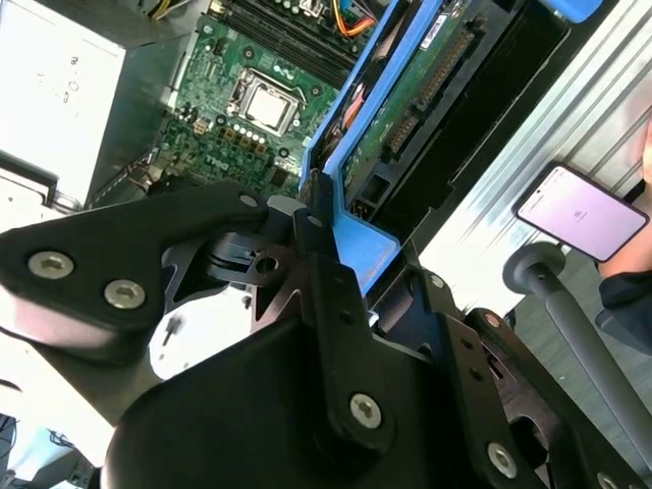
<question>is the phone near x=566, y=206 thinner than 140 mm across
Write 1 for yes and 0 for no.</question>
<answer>1</answer>
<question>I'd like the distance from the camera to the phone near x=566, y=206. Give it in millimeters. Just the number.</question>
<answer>483</answer>
